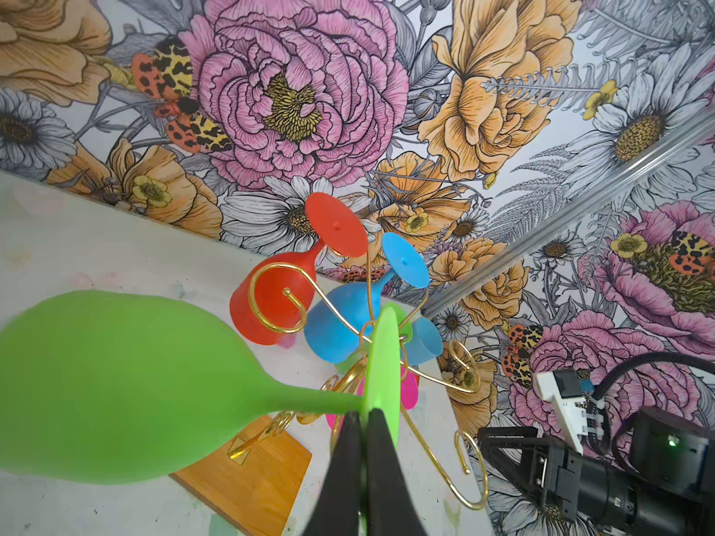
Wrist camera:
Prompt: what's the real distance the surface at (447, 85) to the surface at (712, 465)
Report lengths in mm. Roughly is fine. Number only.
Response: 543

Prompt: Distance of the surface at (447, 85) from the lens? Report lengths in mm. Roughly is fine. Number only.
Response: 492

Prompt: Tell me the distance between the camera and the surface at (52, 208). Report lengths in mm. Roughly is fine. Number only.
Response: 461

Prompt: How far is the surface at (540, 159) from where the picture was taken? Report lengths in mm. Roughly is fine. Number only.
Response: 654

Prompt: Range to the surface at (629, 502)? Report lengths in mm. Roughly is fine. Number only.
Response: 317

